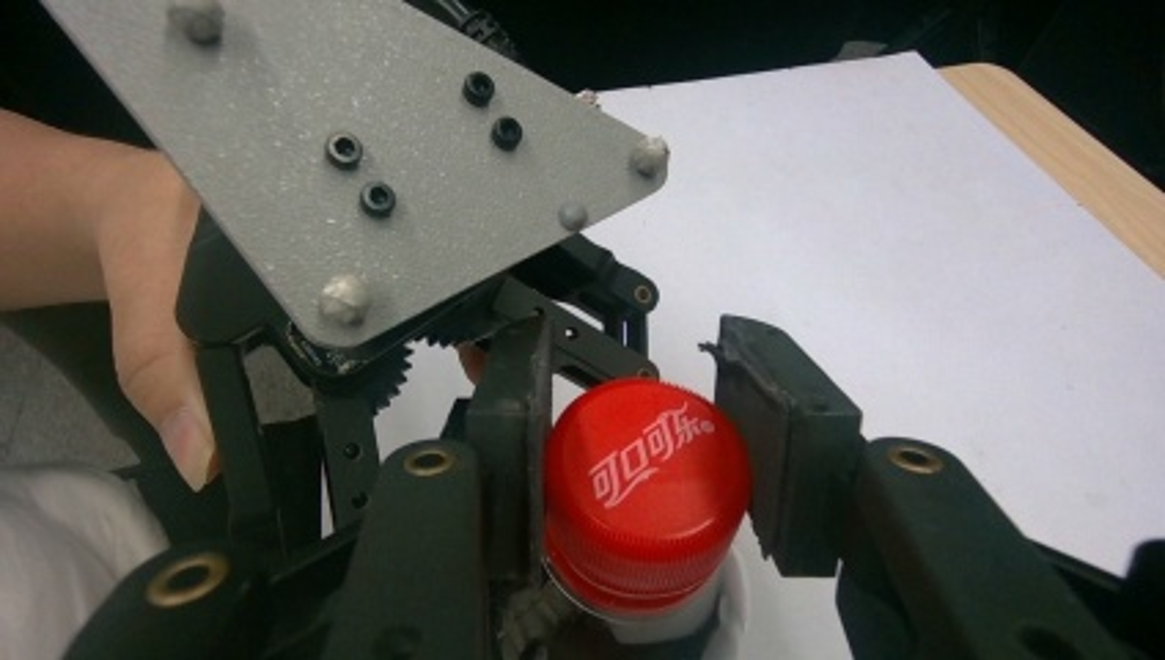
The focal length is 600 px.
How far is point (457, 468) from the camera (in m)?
0.067
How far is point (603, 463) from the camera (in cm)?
8.0
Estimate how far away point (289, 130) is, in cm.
7.6
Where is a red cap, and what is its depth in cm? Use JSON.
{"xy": [649, 485], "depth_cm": 7.9}
